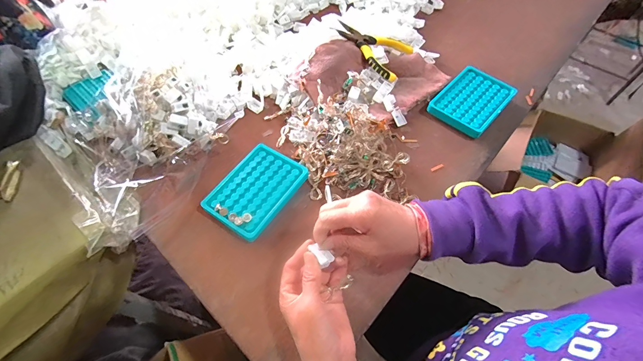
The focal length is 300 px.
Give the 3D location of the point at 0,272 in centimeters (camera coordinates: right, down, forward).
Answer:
(-38.5, 11.1, 36.1)

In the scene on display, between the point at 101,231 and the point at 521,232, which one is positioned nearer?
the point at 521,232

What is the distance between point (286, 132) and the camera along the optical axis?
50.1 cm

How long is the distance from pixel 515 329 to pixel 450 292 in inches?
12.97

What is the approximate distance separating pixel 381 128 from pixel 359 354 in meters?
0.415

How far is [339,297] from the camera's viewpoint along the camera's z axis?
1.141 feet

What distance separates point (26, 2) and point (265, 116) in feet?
1.797

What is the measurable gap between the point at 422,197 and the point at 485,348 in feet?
0.705

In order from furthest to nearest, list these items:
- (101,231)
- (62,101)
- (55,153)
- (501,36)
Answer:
(501,36)
(62,101)
(55,153)
(101,231)

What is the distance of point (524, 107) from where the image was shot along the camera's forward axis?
53.7 centimetres

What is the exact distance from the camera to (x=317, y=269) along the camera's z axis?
1.032ft

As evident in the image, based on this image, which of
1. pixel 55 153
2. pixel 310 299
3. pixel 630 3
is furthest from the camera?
pixel 630 3

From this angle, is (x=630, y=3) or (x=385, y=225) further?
(x=630, y=3)

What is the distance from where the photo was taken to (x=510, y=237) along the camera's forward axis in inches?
11.83

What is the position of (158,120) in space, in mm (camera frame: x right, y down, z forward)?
(-254, -94, 470)

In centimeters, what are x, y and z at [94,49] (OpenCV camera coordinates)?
(-45.9, -26.5, 60.9)

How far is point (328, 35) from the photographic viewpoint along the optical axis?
561 mm

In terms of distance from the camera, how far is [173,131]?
47.0cm

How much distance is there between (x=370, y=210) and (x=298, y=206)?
0.159 metres

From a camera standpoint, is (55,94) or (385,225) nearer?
(385,225)

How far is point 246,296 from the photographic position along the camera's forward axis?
36.7 cm

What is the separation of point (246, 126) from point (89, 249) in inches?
11.13

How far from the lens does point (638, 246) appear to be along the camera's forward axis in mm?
244
